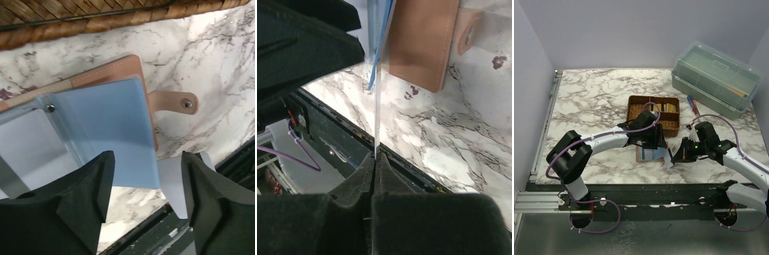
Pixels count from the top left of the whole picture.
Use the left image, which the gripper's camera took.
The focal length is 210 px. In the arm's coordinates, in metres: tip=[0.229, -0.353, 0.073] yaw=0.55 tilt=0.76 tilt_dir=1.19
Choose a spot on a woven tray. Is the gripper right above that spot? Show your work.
Woven tray: pixel (91, 21)
Spot straight below the gripper: (137, 148)
Offset right in the image ≈ -0.038 m
Offset up in the image ≈ 0.085 m
Image right, in the arm's axes = (cos(yaw), sin(yaw)) = (cos(0.55), sin(0.55)) = (0.853, 0.523)
Image up, in the arm's axes = (-sin(yaw), cos(yaw)) = (-0.523, 0.853)
Move = offset right * image right + offset up * image up = -0.038 * (0.853, 0.523) + 0.085 * (-0.523, 0.853) = (-0.077, 0.053) m
New position = tip + move = (0.229, -0.353) + (-0.077, 0.053) = (0.152, -0.300) m
Distance to move = sqrt((-0.077)^2 + 0.053^2) = 0.093 m
Lined up (within 0.02 m)? 0.093 >= 0.02, so no
